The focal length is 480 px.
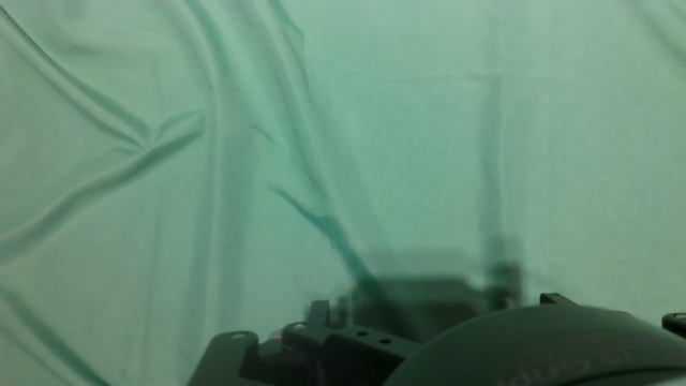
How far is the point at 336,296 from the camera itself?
0.429m

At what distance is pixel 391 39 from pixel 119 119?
247 millimetres

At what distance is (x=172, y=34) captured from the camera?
424mm

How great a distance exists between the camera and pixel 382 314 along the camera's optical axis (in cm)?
42.8

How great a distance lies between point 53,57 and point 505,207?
16.38 inches

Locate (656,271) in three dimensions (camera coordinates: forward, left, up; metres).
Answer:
(0.423, -0.267, -0.067)

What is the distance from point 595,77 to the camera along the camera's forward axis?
0.421 metres

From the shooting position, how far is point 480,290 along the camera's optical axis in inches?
16.80

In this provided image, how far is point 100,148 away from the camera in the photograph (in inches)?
16.72

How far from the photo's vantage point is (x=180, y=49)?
0.424m

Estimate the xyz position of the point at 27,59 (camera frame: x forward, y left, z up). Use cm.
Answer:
(42.5, 28.3, 11.9)

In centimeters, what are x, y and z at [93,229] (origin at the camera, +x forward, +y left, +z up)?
(42.8, 22.5, -3.1)

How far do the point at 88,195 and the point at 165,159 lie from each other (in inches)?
2.96

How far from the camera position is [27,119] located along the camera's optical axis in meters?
0.426

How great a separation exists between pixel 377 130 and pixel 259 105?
10.5 centimetres

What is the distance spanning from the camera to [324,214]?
42.6 cm

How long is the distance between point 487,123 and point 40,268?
16.26 inches

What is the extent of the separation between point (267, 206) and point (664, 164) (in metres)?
0.347
